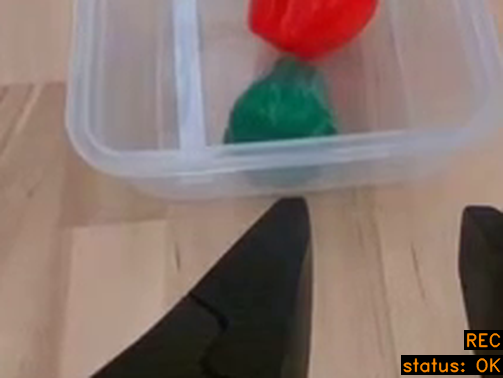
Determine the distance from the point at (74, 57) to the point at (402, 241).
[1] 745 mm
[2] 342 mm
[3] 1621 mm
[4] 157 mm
[4]
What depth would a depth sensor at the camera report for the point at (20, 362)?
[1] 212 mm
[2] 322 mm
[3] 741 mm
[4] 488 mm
[2]
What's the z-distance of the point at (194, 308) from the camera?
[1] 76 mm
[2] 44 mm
[1]
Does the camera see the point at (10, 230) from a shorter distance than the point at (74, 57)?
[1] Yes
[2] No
[2]
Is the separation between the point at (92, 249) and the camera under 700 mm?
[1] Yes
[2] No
[1]
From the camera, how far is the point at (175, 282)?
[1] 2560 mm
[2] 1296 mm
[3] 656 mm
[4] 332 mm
[4]
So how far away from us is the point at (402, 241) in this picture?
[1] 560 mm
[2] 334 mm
[2]
